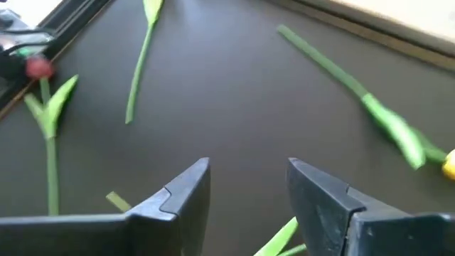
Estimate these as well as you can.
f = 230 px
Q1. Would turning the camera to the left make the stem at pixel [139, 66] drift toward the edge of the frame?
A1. no

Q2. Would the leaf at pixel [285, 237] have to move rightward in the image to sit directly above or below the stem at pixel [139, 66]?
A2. no

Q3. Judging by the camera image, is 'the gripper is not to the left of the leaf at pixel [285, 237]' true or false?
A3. false

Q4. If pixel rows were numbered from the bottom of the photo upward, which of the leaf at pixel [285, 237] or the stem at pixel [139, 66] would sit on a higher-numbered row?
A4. the stem

